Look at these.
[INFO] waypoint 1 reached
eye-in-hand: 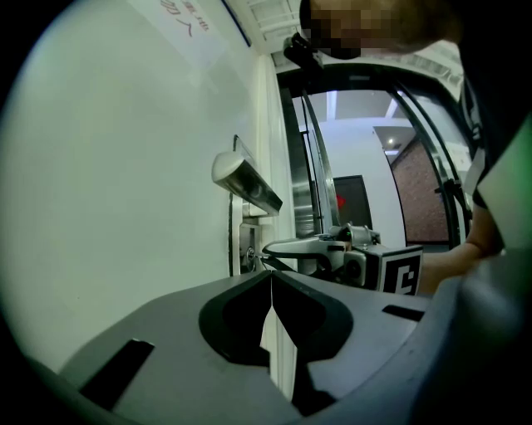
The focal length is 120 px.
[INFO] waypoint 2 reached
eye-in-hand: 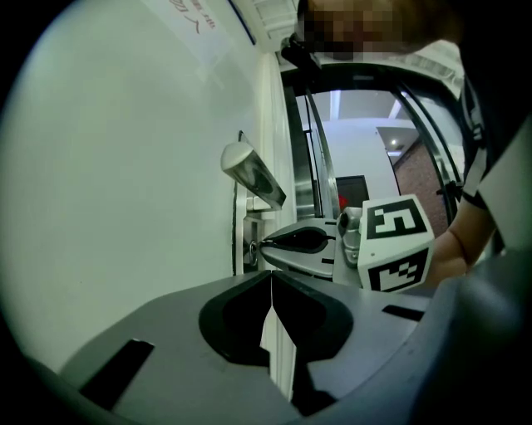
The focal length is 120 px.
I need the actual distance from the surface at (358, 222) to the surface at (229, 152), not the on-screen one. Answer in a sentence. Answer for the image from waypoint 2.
The surface at (229, 152) lies at a distance from the surface at (358, 222) of about 14.0cm.
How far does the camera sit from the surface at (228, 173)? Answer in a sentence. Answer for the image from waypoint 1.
As far as I can tell, the surface at (228, 173) is 7.0cm from the camera.
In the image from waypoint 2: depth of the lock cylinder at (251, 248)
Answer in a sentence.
Along the camera's viewing axis, the lock cylinder at (251, 248) is 18.4cm out.
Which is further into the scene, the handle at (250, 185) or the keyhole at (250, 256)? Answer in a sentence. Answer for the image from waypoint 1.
Of the handle at (250, 185) and the keyhole at (250, 256), the more distant from the viewpoint is the keyhole.
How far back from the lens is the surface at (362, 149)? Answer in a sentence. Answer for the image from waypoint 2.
The z-distance from the camera to the surface at (362, 149) is 206.8cm.
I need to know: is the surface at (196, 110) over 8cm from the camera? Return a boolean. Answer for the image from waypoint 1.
True
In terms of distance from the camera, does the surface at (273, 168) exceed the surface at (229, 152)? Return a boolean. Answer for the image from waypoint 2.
True
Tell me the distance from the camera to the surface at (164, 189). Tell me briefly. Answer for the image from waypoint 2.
The surface at (164, 189) lies at roughly 8.5cm from the camera.
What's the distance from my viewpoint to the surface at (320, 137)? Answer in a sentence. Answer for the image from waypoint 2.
As far as I can tell, the surface at (320, 137) is 60.5cm from the camera.
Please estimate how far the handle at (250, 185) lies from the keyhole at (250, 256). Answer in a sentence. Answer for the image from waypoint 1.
A straight line from the handle at (250, 185) to the keyhole at (250, 256) would be 13.3cm long.
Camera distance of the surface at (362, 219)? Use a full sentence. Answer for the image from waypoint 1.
The distance from the camera to the surface at (362, 219) comes out to 196.0cm.
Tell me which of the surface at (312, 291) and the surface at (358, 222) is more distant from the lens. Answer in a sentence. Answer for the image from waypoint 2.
In terms of distance to the camera, between the surface at (312, 291) and the surface at (358, 222) the larger belongs to the surface at (358, 222).
